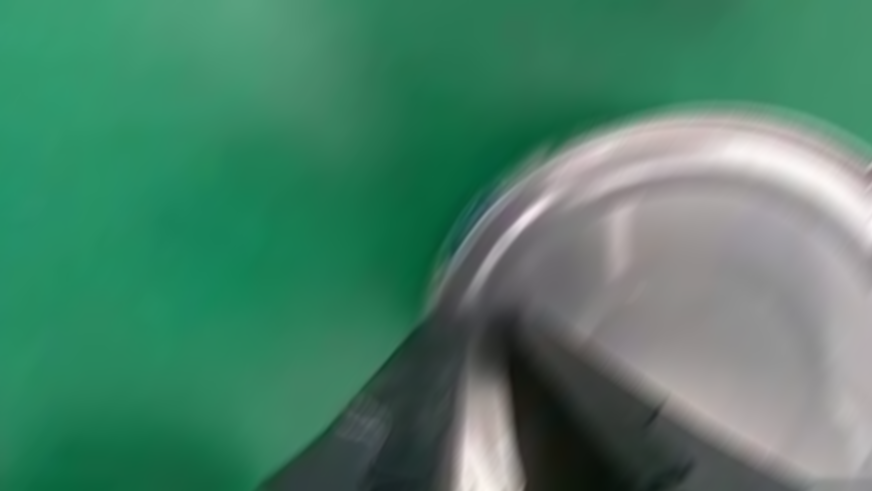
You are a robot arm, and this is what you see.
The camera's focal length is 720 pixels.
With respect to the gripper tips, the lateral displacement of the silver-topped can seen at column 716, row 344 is 0.042m right.
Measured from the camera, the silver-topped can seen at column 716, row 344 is 0.130m away.
